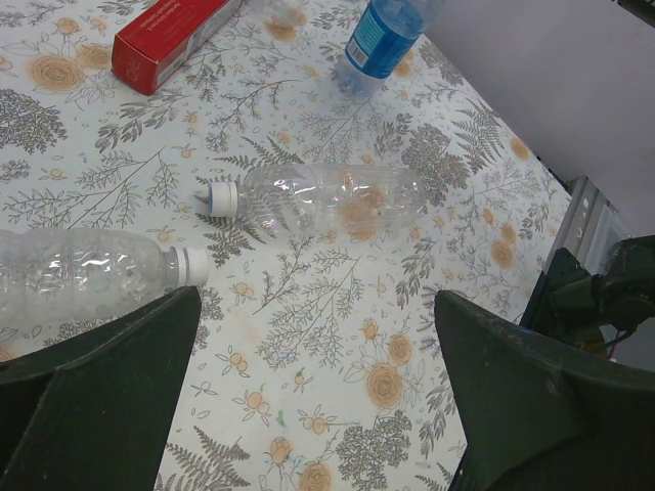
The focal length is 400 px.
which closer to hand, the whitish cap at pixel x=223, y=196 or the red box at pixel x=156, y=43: the whitish cap
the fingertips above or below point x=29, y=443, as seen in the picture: above
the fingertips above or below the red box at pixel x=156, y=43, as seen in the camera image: below
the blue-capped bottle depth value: 16.3 inches
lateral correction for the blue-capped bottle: 2.9 inches right
